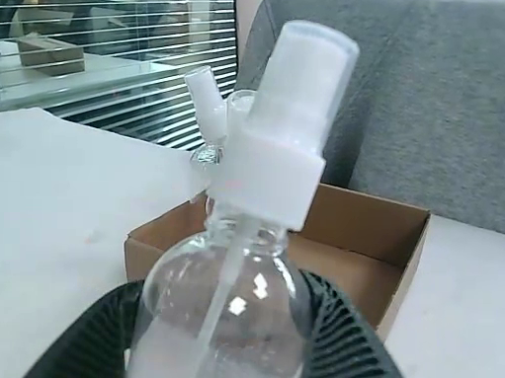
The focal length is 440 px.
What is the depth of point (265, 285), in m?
0.10
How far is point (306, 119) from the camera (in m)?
0.09
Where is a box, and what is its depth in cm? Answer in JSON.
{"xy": [360, 241], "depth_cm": 35.1}
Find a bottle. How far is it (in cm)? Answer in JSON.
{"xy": [223, 325], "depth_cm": 9.7}
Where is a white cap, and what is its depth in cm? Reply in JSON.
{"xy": [268, 177], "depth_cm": 9.3}
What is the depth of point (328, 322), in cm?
10.2
